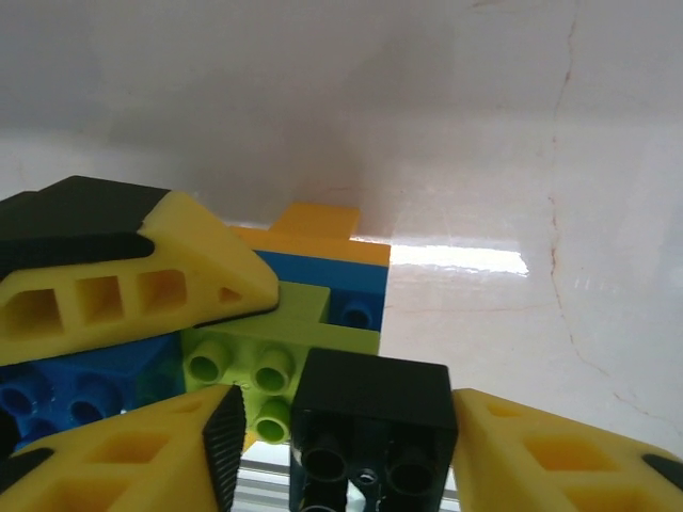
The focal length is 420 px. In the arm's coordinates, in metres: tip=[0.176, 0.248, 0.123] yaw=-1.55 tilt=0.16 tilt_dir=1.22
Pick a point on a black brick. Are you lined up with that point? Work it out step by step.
Black brick: at (372, 411)
Where the gripper would land: (345, 405)
Error right in the image ≈ 0.007 m
Error up in the image ≈ 0.009 m
Image right, in the arm's axes = (cos(yaw), sin(yaw)) = (cos(-1.55), sin(-1.55)) = (0.021, -1.000)
Image up, in the arm's axes = (-sin(yaw), cos(yaw)) = (1.000, 0.021)
Move = error right * image right + error up * image up = 0.007 * (0.021, -1.000) + 0.009 * (1.000, 0.021) = (0.009, -0.007) m
New position = tip + move = (0.176, 0.248) + (0.009, -0.007) = (0.185, 0.241) m
Length of the move = sqrt(0.009^2 + (-0.007)^2) = 0.011 m
Lined up (within 0.02 m)? 0.011 < 0.02, so yes
